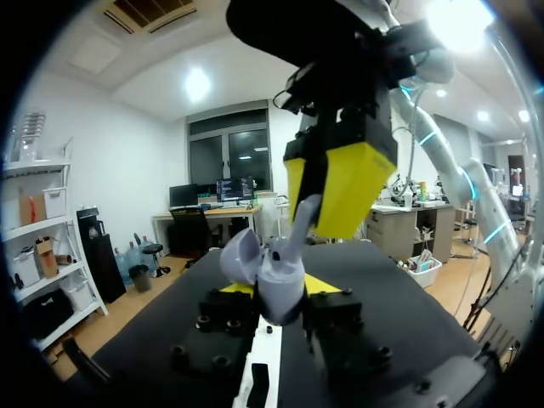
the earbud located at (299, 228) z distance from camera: 3.1 inches.
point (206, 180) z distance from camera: 123.1 inches.
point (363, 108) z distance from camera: 2.3 inches.
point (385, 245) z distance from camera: 51.9 inches.
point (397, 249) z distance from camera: 51.6 inches.
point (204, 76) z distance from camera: 66.4 inches.
